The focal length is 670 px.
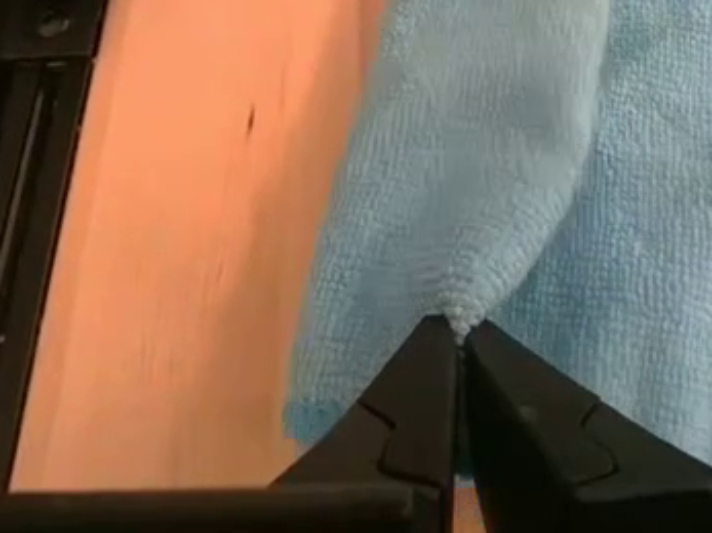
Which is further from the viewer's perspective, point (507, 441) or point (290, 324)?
point (290, 324)

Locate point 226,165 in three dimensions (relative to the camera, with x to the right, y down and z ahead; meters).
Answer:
(-0.030, -0.024, 0.161)

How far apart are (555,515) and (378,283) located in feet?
0.22

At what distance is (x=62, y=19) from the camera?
0.18m

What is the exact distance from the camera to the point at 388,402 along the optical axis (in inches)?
2.97

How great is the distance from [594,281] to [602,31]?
0.188 feet

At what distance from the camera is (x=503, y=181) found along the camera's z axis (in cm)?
12.6

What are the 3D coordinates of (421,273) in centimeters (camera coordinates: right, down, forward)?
(1.2, 0.1, 12.1)

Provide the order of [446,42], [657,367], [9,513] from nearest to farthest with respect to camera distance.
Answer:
[9,513], [657,367], [446,42]

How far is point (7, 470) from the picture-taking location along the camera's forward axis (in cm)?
14.4

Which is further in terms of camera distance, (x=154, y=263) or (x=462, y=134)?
(x=154, y=263)

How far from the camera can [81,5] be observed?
0.594 ft

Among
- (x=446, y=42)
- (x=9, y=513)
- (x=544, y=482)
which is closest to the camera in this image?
(x=9, y=513)

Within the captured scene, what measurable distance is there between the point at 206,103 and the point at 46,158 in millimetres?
42

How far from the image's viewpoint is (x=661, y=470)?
0.06 meters

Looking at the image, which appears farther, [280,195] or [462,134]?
[280,195]

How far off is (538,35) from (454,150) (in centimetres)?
3.4

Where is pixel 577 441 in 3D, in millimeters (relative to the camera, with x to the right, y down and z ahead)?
(22, 17, 65)

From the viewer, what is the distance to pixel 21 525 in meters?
0.04

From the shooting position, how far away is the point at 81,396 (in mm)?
147

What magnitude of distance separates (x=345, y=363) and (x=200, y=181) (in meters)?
0.07

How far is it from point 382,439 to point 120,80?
139 millimetres

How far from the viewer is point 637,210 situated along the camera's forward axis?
132 mm
